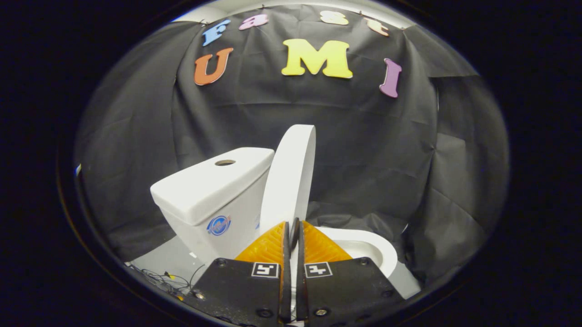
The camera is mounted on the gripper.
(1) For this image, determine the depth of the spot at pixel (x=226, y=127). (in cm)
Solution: 89.8
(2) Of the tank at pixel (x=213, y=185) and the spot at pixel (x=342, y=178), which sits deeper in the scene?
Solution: spot at pixel (x=342, y=178)
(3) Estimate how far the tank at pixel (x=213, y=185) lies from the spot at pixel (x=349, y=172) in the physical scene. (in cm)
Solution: 90.1
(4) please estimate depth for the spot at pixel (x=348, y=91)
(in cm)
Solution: 70.3
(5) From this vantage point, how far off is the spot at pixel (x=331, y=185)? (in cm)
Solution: 101.1
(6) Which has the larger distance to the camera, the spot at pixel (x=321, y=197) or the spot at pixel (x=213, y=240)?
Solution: spot at pixel (x=321, y=197)
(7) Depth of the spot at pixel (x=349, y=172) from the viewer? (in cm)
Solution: 94.5
